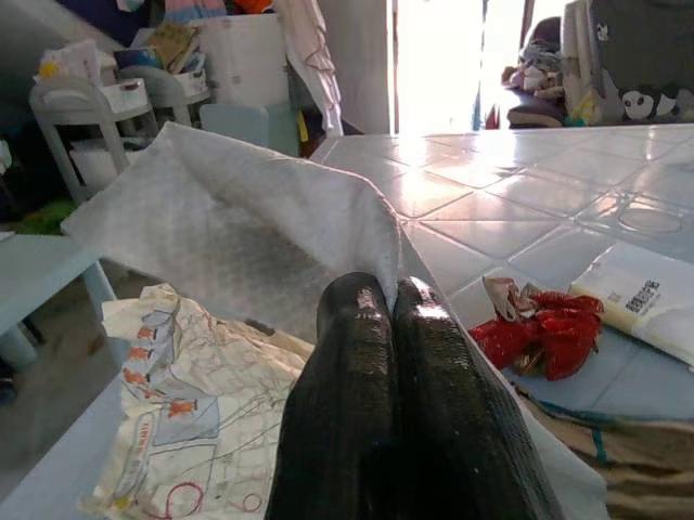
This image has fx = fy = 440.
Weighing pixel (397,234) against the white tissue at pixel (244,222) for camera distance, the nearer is pixel (397,234).
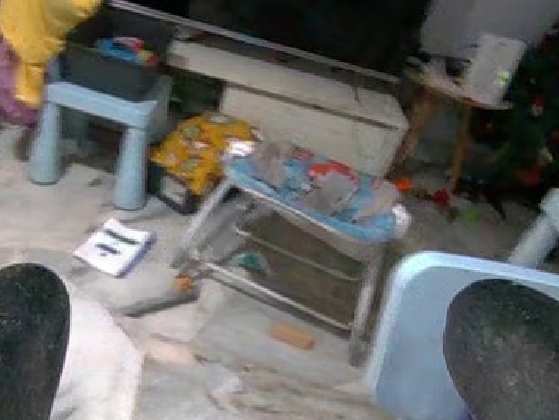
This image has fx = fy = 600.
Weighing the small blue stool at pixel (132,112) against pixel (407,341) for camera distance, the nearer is pixel (407,341).
